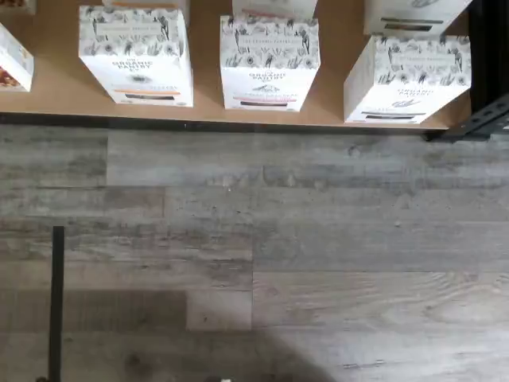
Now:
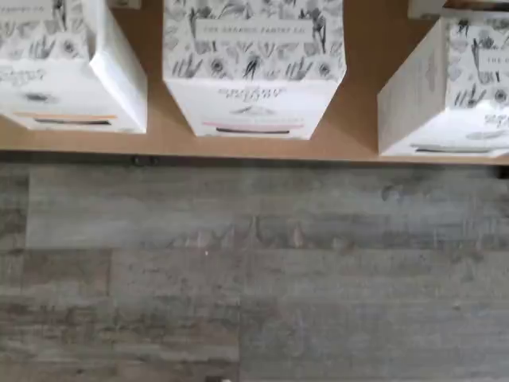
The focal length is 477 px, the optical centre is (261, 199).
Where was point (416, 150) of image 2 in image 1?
[366, 116]
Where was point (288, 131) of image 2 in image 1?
[286, 104]
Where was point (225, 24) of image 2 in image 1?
[254, 38]
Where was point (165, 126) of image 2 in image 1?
[205, 101]
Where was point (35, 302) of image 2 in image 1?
[113, 221]
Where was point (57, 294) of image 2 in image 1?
[129, 216]
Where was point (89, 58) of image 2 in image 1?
[179, 55]
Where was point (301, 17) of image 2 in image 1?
[296, 34]
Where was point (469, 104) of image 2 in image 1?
[386, 82]
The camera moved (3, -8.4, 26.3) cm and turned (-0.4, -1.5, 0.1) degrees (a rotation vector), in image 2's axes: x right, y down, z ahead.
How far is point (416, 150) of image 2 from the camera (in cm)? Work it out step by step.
Same point in image 1: (366, 116)
Lens distortion: small
Without the rotation = (366, 116) rotated by (0.4, 1.5, -0.1) degrees = (379, 112)
Shift in y = 112 − 150 = -38 px
Pixels from centre = 112 − 199 = -87 px
Depth = (focal length × move down − pixels from centre × move ahead) / shift = (477 × (-8.4) − (-87) × 26.3) / (-38) = (-4006.8 − (-2288.1)) / (-38) = -1718.7 / (-38) = 45.2 cm
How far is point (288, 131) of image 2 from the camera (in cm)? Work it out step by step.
Same point in image 1: (286, 104)
Lens distortion: small
Without the rotation = (286, 104) rotated by (0.4, 1.5, -0.1) degrees = (298, 100)
Shift in y = 100 − 131 = -31 px
Pixels from centre = 100 − 199 = -99 px
Depth = (focal length × move down − pixels from centre × move ahead) / shift = (477 × (-8.4) − (-99) × 26.3) / (-31) = (-4006.8 − (-2603.7)) / (-31) = -1403.1 / (-31) = 45.3 cm
